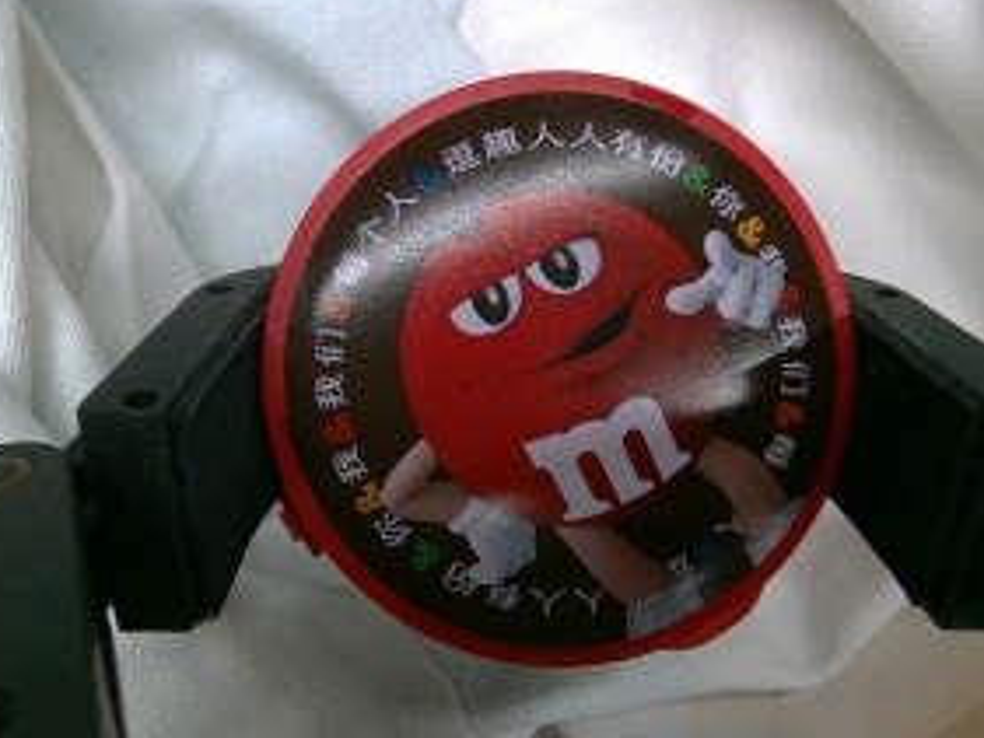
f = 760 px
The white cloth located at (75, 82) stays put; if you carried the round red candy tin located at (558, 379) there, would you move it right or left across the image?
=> left
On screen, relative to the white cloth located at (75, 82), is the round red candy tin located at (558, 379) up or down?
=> down
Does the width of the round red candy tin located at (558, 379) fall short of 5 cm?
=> no
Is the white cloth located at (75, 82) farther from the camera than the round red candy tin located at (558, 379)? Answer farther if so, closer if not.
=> farther
